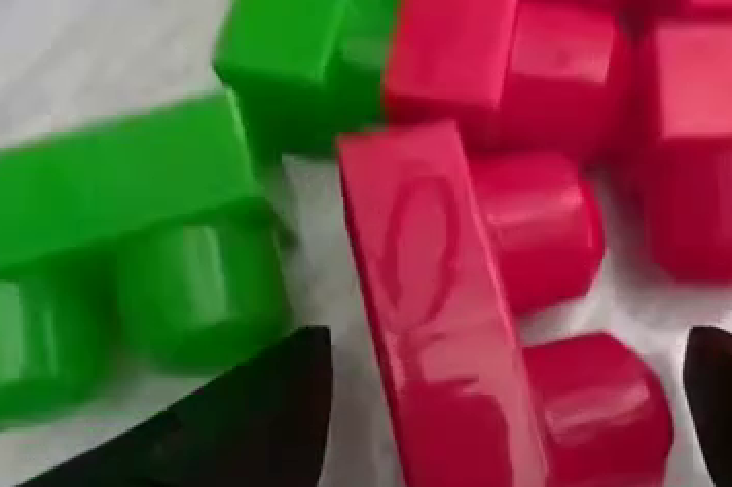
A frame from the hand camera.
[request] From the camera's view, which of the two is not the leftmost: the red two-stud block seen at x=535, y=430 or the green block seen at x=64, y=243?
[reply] the red two-stud block
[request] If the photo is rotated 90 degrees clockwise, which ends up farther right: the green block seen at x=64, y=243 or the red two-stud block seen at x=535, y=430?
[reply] the green block
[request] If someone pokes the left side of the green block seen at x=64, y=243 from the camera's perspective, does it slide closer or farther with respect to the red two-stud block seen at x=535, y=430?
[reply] closer
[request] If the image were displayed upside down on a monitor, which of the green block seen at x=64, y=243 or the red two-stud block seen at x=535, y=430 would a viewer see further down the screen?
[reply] the green block
